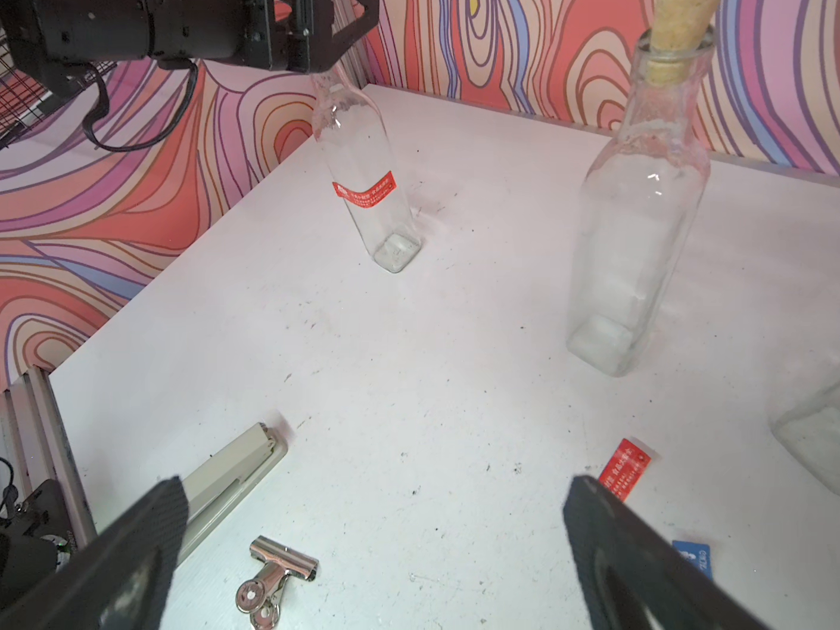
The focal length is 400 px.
Relative to where the gripper currently aims, the bottle at 642,189 lies 142 millimetres to the right and 28 millimetres up.
In this image, the red label at 368,199 sits on the gripper's left.
